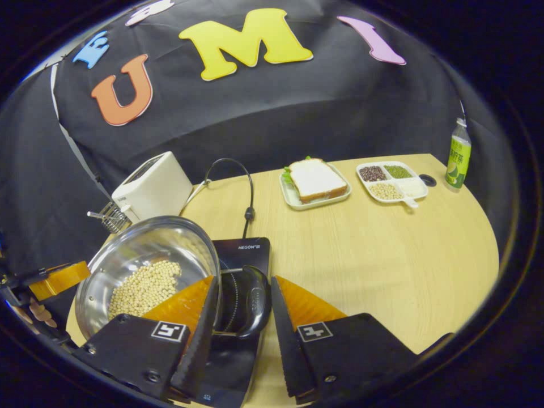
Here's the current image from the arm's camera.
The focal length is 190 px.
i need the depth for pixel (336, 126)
53.0 centimetres
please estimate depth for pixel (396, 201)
31.5 centimetres
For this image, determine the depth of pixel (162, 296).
16.9 centimetres
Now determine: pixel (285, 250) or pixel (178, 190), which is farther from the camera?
pixel (178, 190)
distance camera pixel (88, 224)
52.3 centimetres
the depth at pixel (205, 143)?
56.1 centimetres
